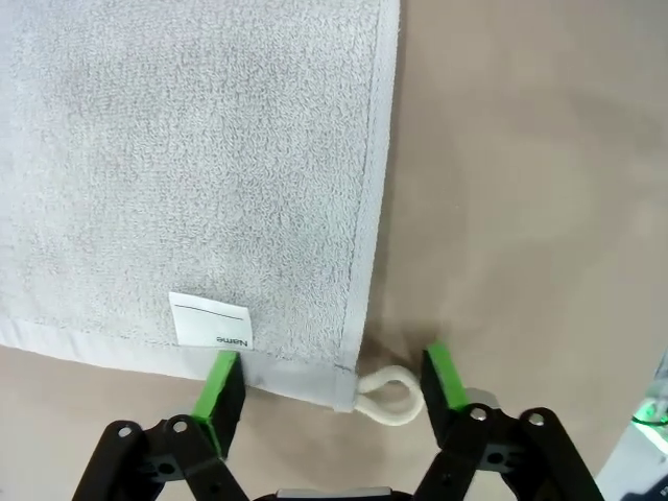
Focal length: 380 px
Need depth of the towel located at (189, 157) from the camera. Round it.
12 cm
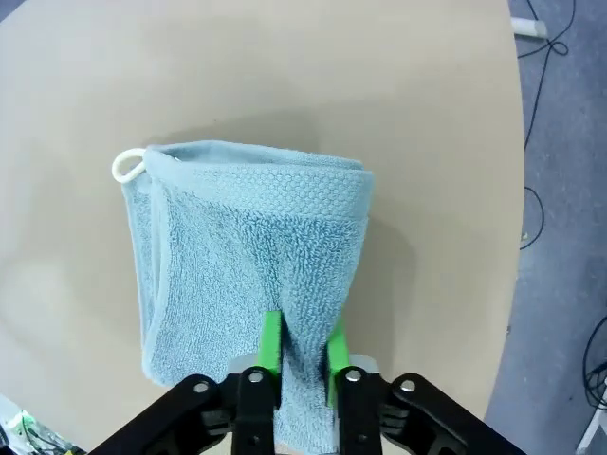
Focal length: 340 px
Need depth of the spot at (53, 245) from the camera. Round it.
27 cm
